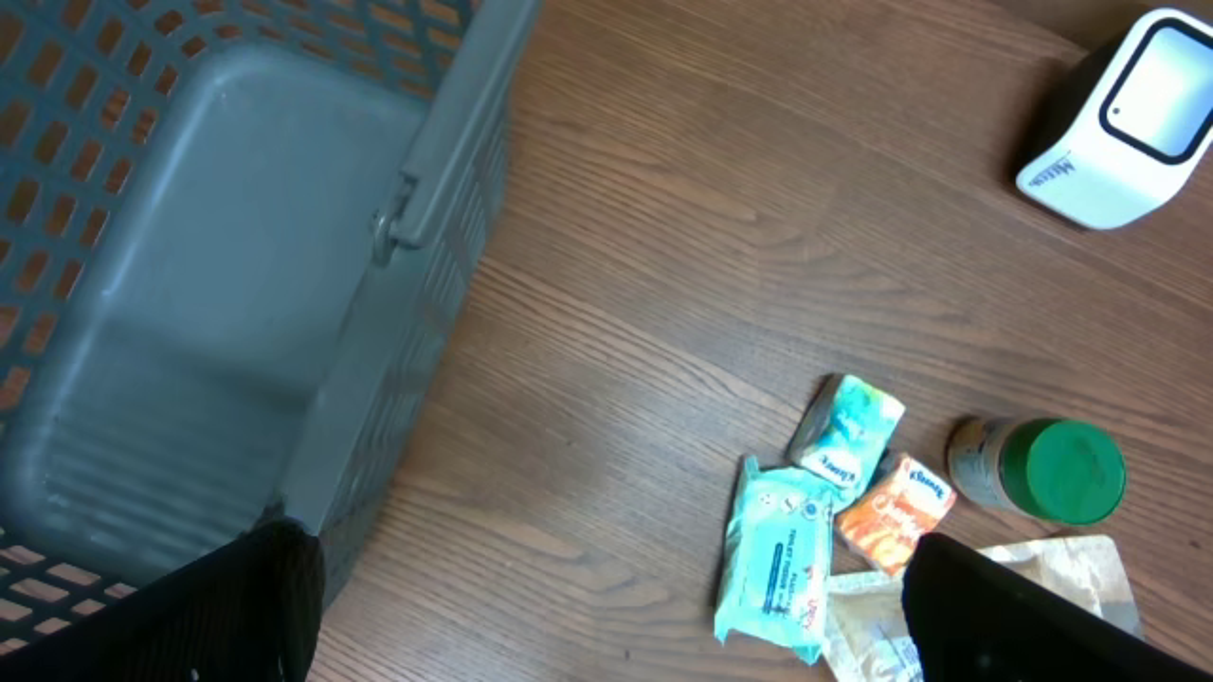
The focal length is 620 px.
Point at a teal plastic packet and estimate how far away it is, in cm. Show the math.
Position in the image: (778, 537)
Endpoints: (767, 639), (790, 468)
Apparent size = sqrt((790 - 767)**2 + (639 - 468)**2) = 173 px
True size ~ 11.7 cm
Distance from the camera = focal length * true size / apparent size = 620 * 11.7 / 173 = 41.9 cm
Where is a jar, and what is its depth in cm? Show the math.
Position in the image: (1037, 466)
Endpoints: (1028, 515), (1045, 419)
Apparent size = sqrt((1045 - 1028)**2 + (515 - 419)**2) = 97 px
True size ~ 6.2 cm
Distance from the camera = focal length * true size / apparent size = 620 * 6.2 / 97 = 39.6 cm
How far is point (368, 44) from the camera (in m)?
0.383
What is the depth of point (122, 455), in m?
0.398
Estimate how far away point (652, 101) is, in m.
0.479
